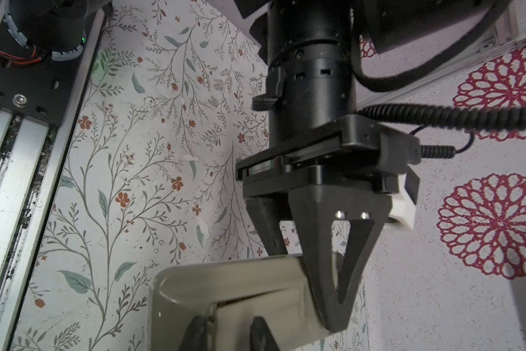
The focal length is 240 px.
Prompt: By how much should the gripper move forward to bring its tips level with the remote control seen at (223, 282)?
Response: About 20 millimeters

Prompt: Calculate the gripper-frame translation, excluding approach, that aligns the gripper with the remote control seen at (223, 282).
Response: Left 1 millimeter, then up 4 millimeters

